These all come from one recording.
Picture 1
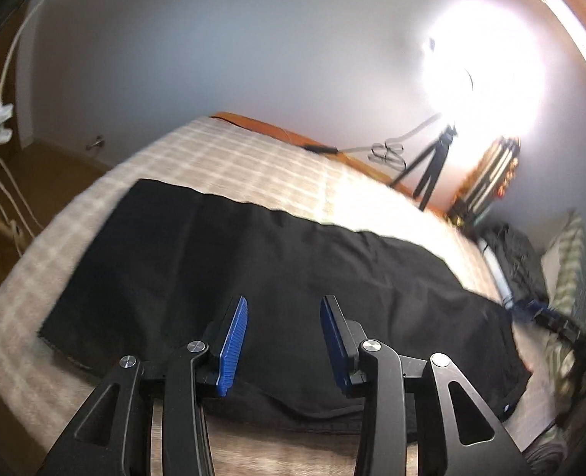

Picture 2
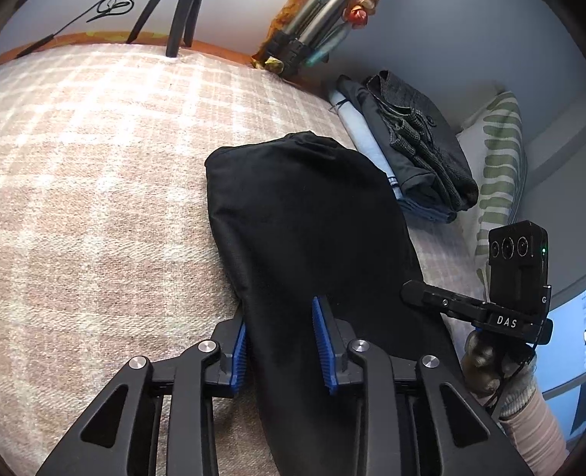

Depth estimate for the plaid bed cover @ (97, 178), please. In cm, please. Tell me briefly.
Roughly 9.4cm.
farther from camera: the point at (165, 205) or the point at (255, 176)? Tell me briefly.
The point at (255, 176).
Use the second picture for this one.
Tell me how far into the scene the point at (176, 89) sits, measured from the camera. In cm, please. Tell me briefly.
15.9cm.
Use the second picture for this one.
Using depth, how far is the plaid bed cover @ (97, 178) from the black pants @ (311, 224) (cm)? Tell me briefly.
~13.3cm
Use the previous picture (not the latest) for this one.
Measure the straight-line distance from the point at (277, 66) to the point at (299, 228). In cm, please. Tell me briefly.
Around 39.8cm.
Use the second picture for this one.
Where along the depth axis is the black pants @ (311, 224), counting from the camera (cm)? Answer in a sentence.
The depth is 14.5cm.
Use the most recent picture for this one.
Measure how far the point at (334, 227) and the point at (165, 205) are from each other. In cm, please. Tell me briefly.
Roughly 10.5cm.
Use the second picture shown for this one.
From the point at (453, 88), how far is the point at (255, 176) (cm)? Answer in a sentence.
I get 52.3cm.
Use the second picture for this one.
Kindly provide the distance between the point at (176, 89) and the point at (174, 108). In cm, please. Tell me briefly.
Just about 3.2cm.
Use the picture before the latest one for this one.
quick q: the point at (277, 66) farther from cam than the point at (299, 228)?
yes
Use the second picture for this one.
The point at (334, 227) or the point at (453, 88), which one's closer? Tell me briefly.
The point at (334, 227).
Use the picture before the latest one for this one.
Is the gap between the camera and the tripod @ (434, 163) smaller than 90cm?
yes
